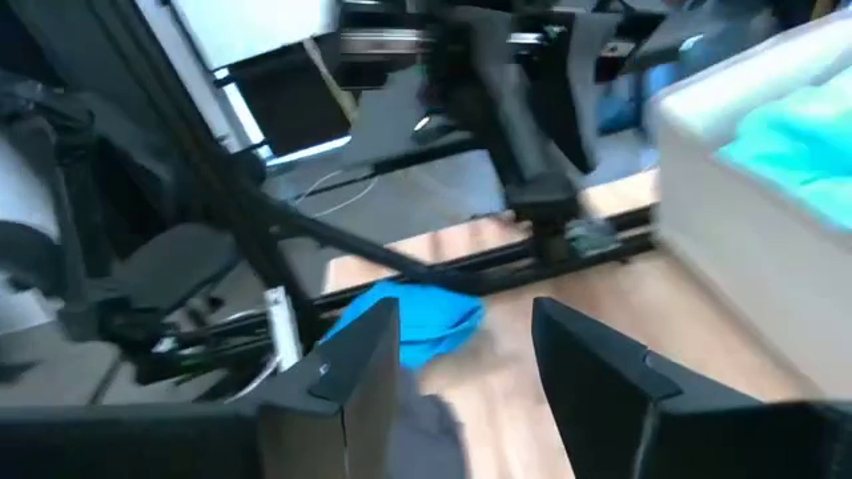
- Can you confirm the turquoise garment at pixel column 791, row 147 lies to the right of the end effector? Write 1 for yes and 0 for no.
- 1
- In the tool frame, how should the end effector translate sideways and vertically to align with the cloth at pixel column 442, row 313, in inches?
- right by 0.1 inches; down by 8.7 inches
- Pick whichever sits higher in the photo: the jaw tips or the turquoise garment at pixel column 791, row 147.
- the turquoise garment at pixel column 791, row 147
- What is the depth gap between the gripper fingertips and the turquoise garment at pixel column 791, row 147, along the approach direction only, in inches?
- 11.6 inches
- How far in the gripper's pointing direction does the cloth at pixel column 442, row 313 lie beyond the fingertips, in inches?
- 15.1 inches
